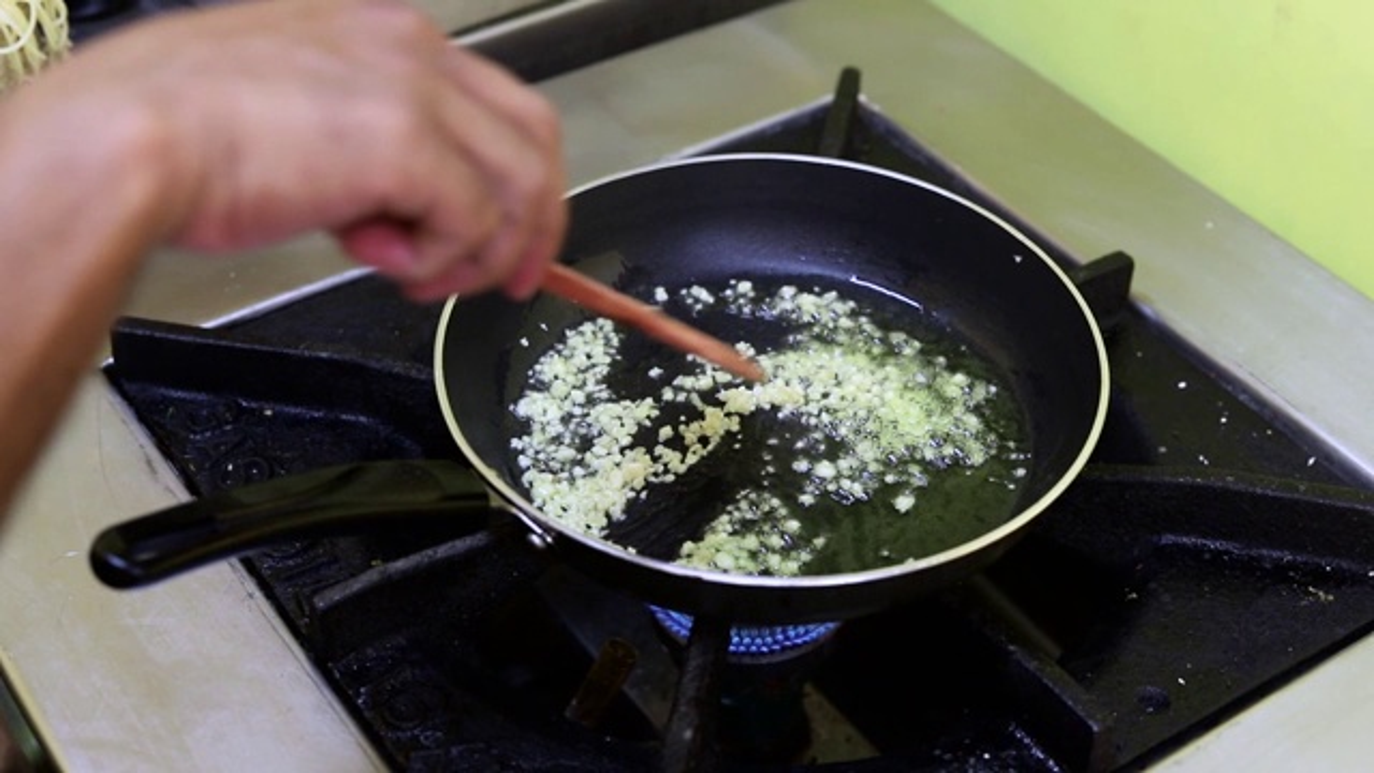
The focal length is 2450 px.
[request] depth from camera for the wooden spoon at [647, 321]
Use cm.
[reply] 90.1 centimeters
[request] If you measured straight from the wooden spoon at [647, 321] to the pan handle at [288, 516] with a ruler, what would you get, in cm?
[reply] 15.2 centimeters
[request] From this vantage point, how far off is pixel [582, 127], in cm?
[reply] 118.5 centimeters
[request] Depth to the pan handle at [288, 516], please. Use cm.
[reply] 84.2 centimeters
